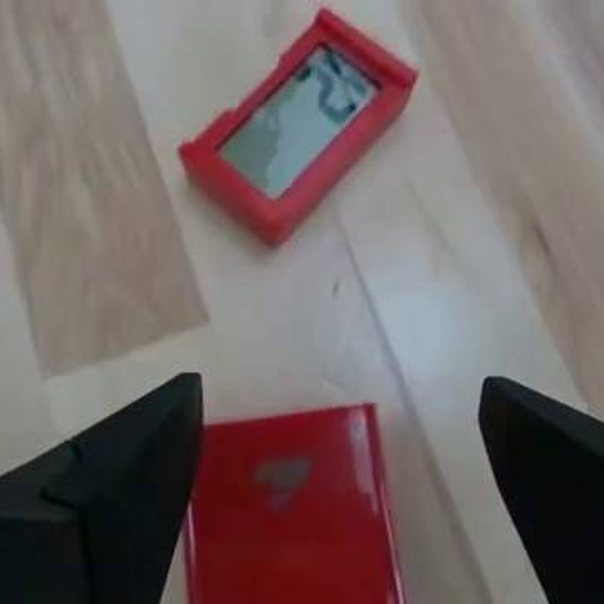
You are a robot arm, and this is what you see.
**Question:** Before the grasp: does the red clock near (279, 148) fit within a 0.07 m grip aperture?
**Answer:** yes

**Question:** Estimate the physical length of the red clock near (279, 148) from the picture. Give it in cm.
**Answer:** 6.4

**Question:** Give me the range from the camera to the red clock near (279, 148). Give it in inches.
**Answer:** 5.8

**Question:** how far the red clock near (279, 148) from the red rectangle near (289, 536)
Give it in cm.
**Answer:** 9.9

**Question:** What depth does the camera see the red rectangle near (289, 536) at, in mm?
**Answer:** 124

